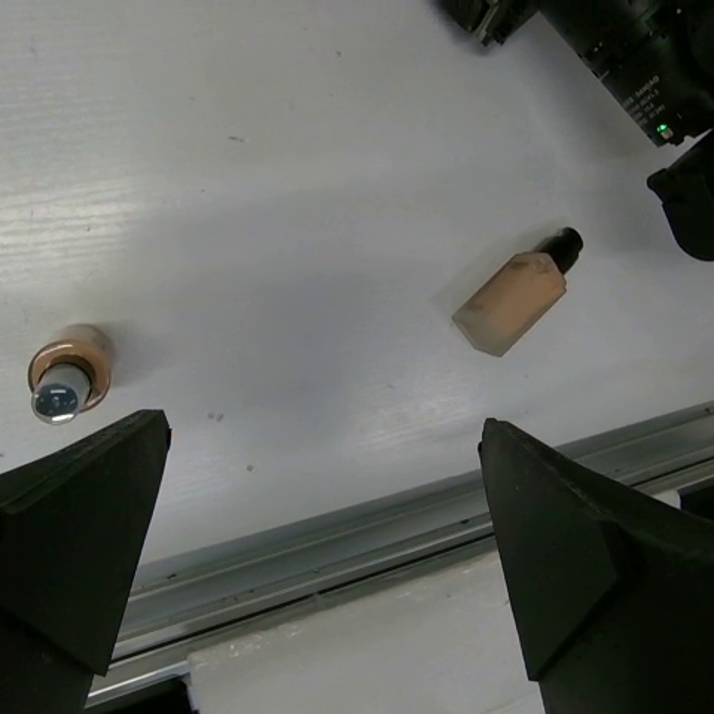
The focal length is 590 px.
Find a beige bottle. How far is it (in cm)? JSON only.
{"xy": [519, 293], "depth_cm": 36.9}
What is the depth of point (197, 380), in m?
0.344
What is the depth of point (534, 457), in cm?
11.1
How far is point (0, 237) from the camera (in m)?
0.297
